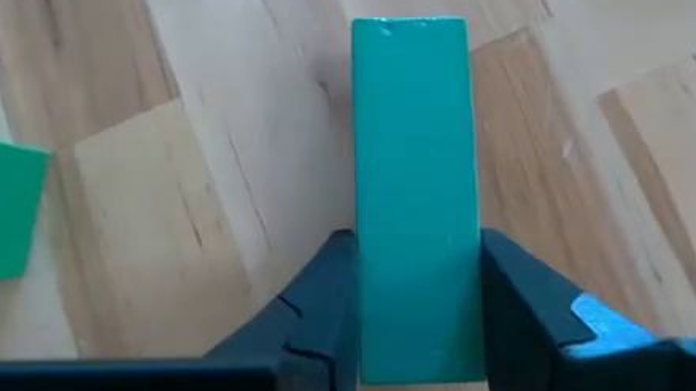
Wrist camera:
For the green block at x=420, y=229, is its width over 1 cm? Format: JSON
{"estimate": true}
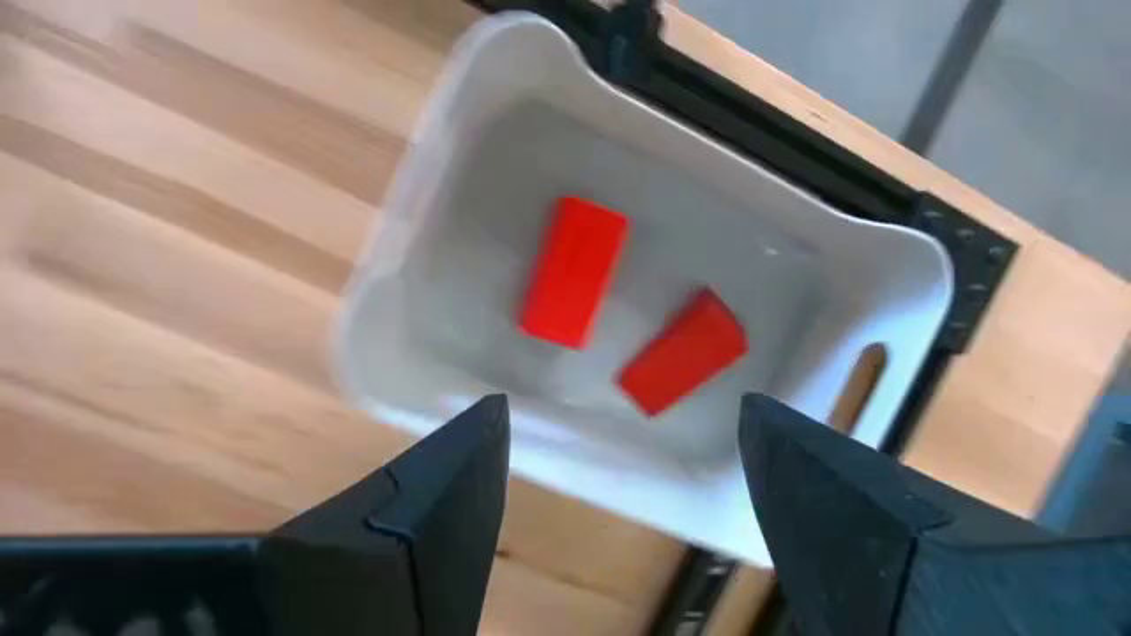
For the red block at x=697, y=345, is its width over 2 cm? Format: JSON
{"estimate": true}
